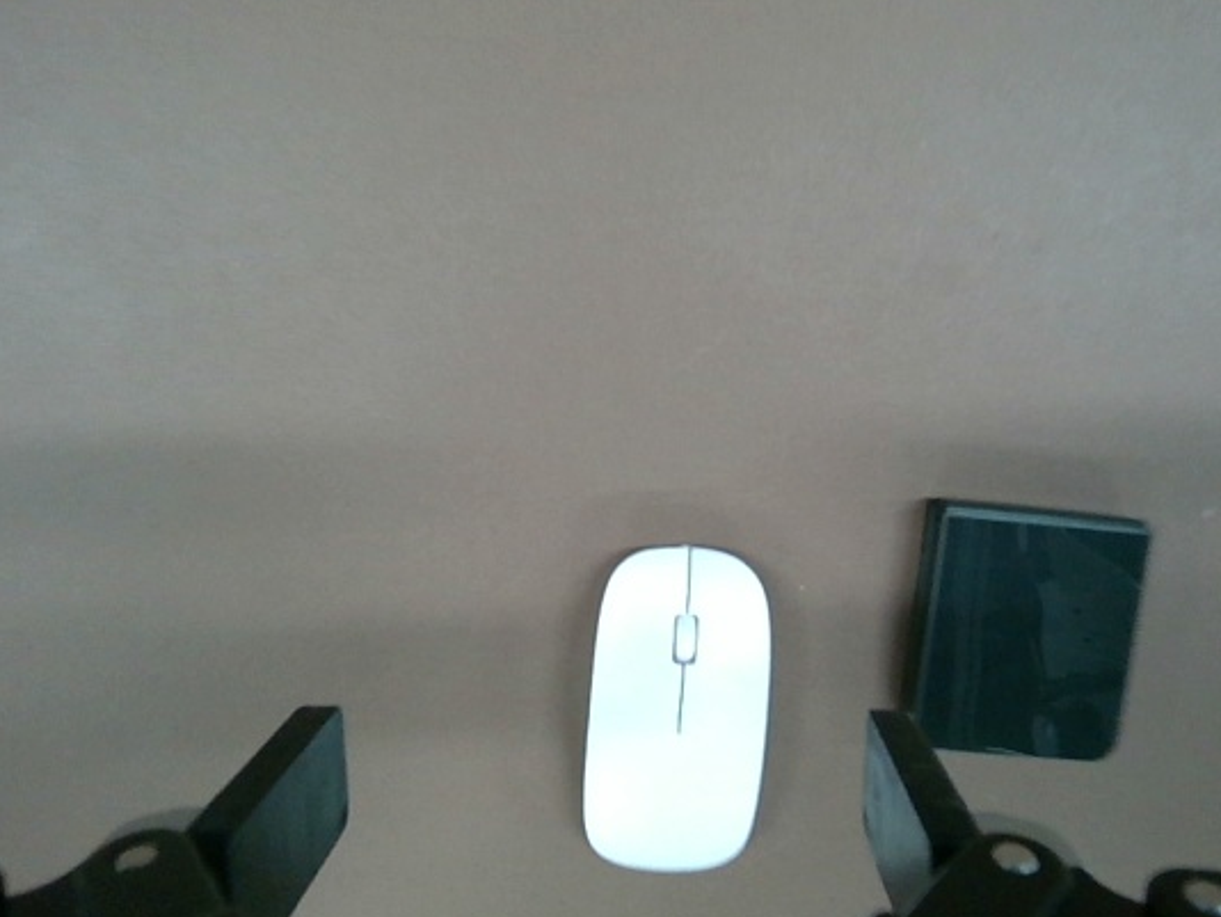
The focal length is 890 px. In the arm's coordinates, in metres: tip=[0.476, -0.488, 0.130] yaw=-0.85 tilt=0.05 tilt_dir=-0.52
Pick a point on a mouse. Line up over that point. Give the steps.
Mouse: at (682, 646)
Where the gripper would land: (612, 598)
Gap right in the picture ≈ 0.022 m
Gap up in the picture ≈ -0.016 m
Picture right, in the arm's axes = (cos(yaw), sin(yaw)) = (cos(-0.85), sin(-0.85)) = (0.660, -0.751)
Picture up, in the arm's axes = (-sin(yaw), cos(yaw)) = (0.751, 0.660)
Move = gap right × picture right + gap up × picture up = 0.022 × (0.660, -0.751) + (-0.016) × (0.751, 0.660) = (0.003, -0.027) m
New position = tip + move = (0.476, -0.488) + (0.003, -0.027) = (0.479, -0.515) m
Length of the move = √(0.003² + (-0.027)²) = 0.027 m
Lined up before the move (within 0.02 m)? 0.027 ≥ 0.02, so no
